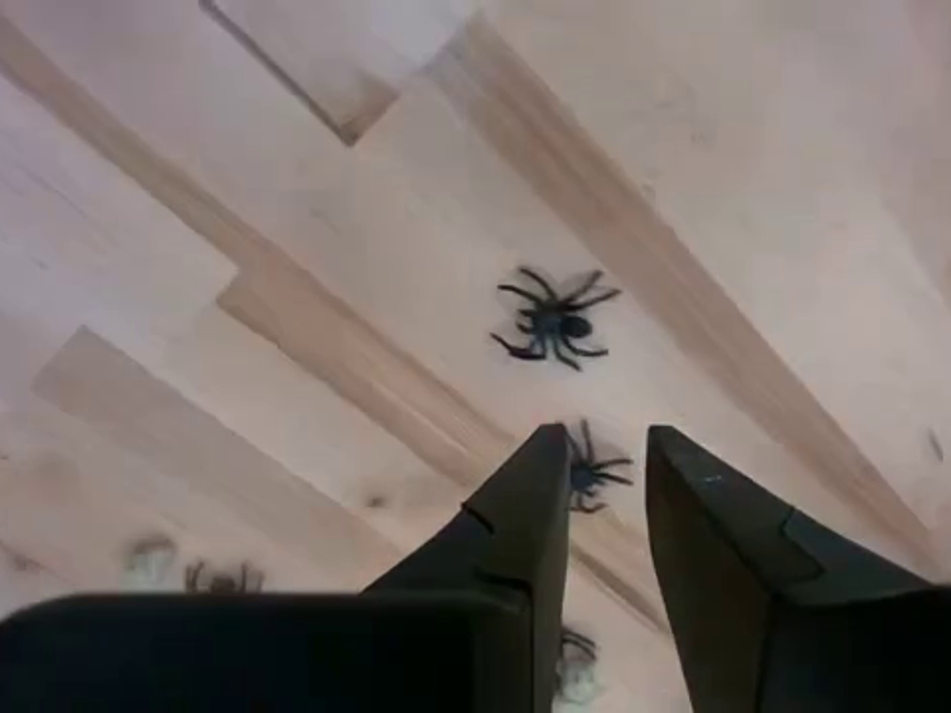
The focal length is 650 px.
Operator: which direction should the robot hand go, and how much, to face the dark spider at pixel [555, 325] straight on
In centimetres, please.
Robot: 1.2 cm to the left and 0.1 cm up, roughly.
Operator: How much more forward travel do the fingers need to be level with the dark spider at pixel [555, 325]? In centimetres, please.
Robot: Something like 7.0 cm.
